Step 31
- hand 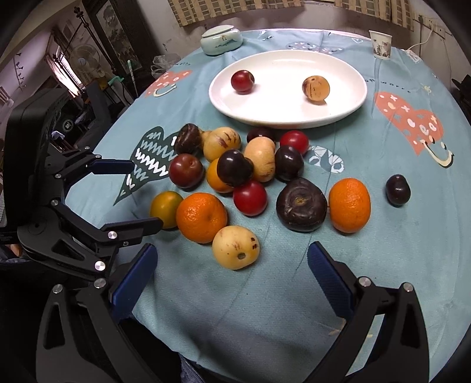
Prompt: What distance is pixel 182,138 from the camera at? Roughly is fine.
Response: Somewhere near 20 cm.

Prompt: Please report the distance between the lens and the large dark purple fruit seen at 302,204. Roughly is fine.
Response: 14 cm, roughly.

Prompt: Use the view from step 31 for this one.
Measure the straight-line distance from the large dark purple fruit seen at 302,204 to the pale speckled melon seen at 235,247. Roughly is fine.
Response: My estimate is 6 cm.

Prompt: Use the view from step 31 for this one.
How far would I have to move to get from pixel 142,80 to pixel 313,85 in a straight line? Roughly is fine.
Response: ~173 cm

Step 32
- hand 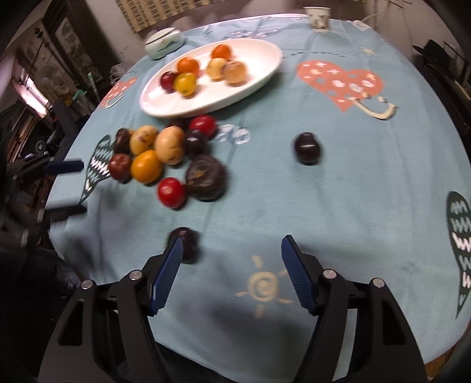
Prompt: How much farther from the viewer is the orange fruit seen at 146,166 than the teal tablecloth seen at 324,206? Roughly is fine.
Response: by 4 cm

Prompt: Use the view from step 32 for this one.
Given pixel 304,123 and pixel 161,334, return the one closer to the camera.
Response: Pixel 161,334 is closer to the camera.

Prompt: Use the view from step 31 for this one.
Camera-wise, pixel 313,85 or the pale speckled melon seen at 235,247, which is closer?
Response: The pale speckled melon seen at 235,247 is nearer.

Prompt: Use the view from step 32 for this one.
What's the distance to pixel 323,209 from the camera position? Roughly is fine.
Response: Depth: 15 cm.

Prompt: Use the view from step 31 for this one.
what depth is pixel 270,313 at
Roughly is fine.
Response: The camera is 12 cm from pixel 270,313.

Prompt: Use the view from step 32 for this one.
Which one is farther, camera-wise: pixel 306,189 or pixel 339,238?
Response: Pixel 306,189 is the farther one.

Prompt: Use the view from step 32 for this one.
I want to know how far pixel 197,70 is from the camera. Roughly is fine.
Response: The camera is 27 cm from pixel 197,70.

